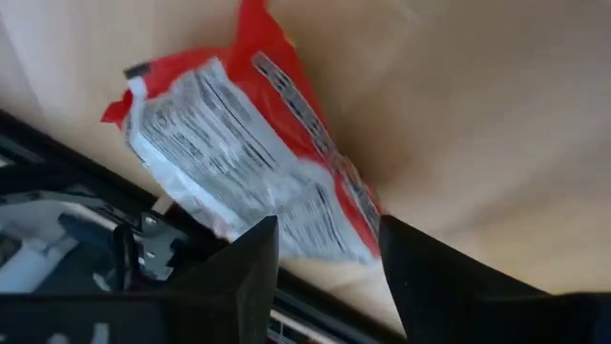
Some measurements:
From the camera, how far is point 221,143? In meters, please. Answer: ~0.114 meters
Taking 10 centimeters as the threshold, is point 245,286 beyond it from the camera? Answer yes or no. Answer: no
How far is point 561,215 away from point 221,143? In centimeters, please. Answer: ~14.9 centimeters
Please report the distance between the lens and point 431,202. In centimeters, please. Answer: ~16.0 centimeters
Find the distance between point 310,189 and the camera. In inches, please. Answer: ~4.7 inches
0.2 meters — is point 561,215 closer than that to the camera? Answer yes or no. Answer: yes
